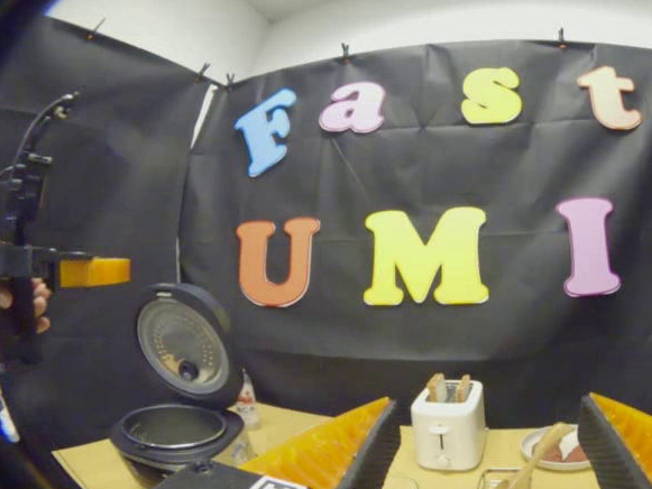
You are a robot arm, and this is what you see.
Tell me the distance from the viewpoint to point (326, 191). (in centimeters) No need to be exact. approx. 114 centimetres
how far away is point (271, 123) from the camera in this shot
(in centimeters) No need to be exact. approx. 128 centimetres
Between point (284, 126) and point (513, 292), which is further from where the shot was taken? point (284, 126)
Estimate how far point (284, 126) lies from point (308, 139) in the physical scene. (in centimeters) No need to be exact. approx. 13 centimetres
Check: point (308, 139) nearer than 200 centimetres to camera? yep
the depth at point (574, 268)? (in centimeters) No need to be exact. approx. 76 centimetres
